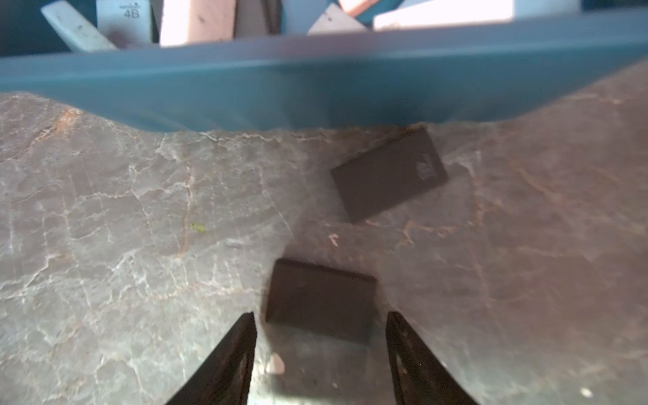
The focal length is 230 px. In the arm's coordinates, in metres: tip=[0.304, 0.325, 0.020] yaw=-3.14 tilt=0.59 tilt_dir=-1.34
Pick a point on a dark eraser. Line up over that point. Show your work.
Dark eraser: at (320, 300)
Where the gripper would land: (321, 326)
Offset right in the image: about -0.001 m
Offset up in the image: about 0.010 m
Image right, in the arm's axes = (cos(yaw), sin(yaw)) = (cos(-3.14), sin(-3.14)) = (-1.000, -0.002)
Image up, in the arm's axes = (-sin(yaw), cos(yaw)) = (0.002, -1.000)
Move = offset right * image right + offset up * image up = -0.001 * (-1.000, -0.002) + 0.010 * (0.002, -1.000) = (0.001, -0.010) m
Goal = tip + move = (0.304, 0.325) + (0.001, -0.010) = (0.305, 0.315) m
Length of the move = sqrt(0.001^2 + (-0.010)^2) = 0.010 m
Already lined up (within 0.02 m)? 0.010 < 0.02, so yes
